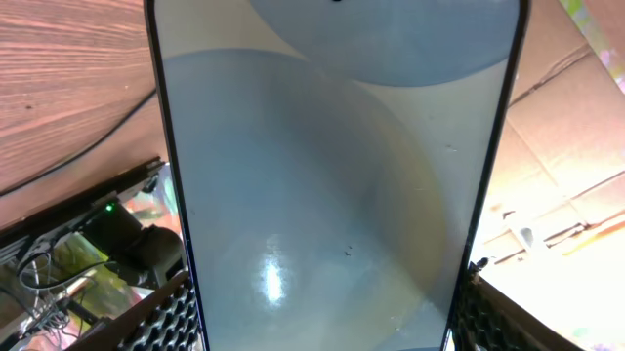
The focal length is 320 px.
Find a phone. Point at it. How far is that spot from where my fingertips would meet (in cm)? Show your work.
Where the fingertips would meet: at (310, 288), depth ≈ 9.5 cm
Phone: at (335, 97), depth ≈ 6.7 cm
Ahead = object depth - fingertip depth = 6.7 - 9.5 = -2.8 cm
Right of the fingertips ≈ 0.6 cm
Down from the fingertips ≈ -5.0 cm
Total distance = √(ahead² + right² + down²) = √((-2.8)² + 0.6² + (-5.0)²) = 5.8 cm
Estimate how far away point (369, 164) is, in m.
0.073
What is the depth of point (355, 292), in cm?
8.6
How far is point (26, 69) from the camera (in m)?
0.198
